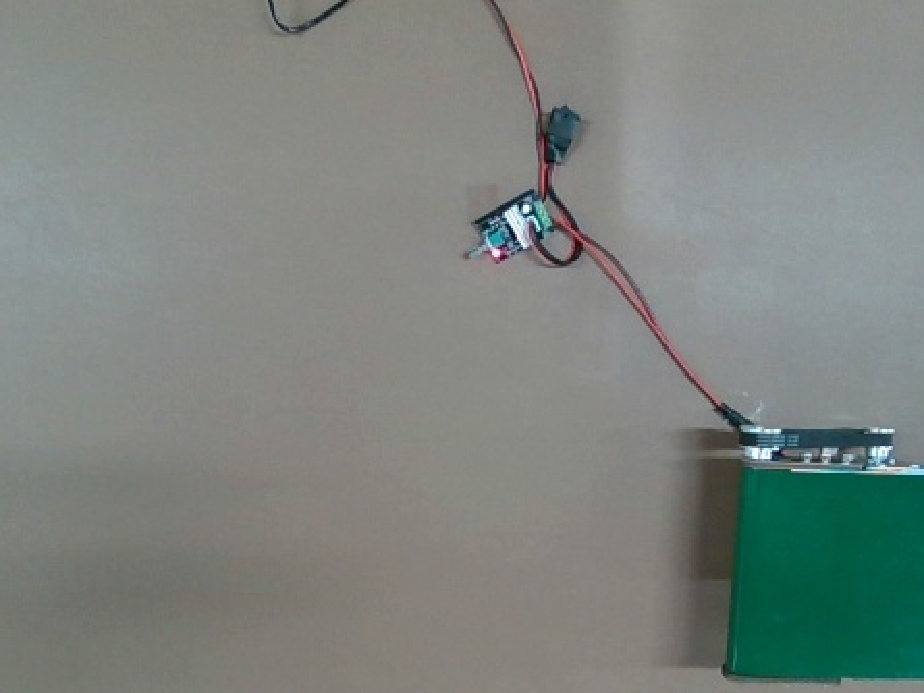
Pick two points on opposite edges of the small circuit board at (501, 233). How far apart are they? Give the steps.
Actual size ≈ 6.3 cm
Edges: (468, 252), (544, 210)
Size in pixels = √((544 - 468)² + (252 - 210)²) = 87 px
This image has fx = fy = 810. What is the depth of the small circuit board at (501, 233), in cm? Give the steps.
Depth = focal length × actual size / size in pixels = 810 × 6.3 / 87 = 58.7 cm
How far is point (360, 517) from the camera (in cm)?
61.0
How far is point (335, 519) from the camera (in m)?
0.609
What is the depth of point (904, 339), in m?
0.613
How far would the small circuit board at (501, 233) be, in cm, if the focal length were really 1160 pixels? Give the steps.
Depth = focal length × actual size / size in pixels = 1160 × 6.3 / 87 = 84.0 cm
